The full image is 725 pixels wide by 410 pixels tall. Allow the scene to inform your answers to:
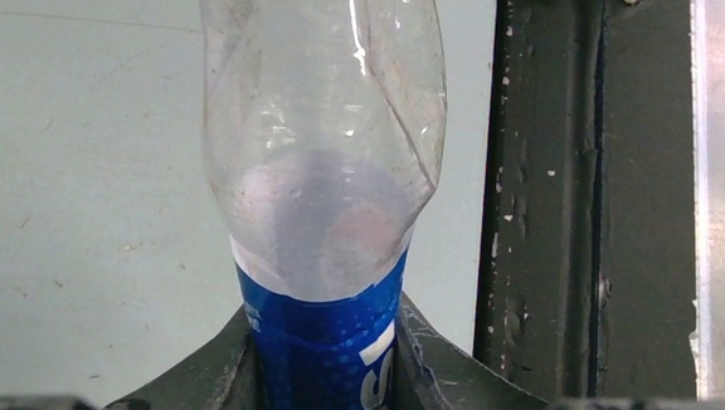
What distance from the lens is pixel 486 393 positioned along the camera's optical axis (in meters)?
0.077

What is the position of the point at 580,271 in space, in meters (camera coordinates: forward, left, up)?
(0.303, -0.121, -0.037)

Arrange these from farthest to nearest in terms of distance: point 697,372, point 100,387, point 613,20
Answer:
point 613,20, point 697,372, point 100,387

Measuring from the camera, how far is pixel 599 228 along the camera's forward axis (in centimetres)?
31.0

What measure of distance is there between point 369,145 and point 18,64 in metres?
0.289

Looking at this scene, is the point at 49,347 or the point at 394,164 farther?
the point at 49,347

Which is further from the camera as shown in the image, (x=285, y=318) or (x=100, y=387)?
(x=100, y=387)

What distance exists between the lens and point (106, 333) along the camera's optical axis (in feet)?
0.869

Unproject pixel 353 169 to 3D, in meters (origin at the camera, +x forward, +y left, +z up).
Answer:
(0.086, 0.002, 0.006)

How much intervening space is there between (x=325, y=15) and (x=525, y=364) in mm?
249

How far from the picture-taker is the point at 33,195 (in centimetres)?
27.7

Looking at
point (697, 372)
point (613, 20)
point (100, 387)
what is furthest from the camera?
point (613, 20)

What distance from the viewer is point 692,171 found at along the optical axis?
1.072 ft

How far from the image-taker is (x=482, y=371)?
0.087 m

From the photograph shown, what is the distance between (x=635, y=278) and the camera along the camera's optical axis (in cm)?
30.5

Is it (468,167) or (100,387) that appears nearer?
(100,387)

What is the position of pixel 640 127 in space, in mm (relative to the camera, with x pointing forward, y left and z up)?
(329, -164, 46)

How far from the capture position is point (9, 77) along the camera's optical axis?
0.290 metres

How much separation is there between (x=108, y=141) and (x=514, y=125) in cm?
22.9

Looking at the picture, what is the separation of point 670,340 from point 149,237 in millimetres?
288

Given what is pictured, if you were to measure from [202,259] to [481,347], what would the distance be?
156mm

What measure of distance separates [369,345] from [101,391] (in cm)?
21.9

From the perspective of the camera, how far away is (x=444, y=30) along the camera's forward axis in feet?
1.095
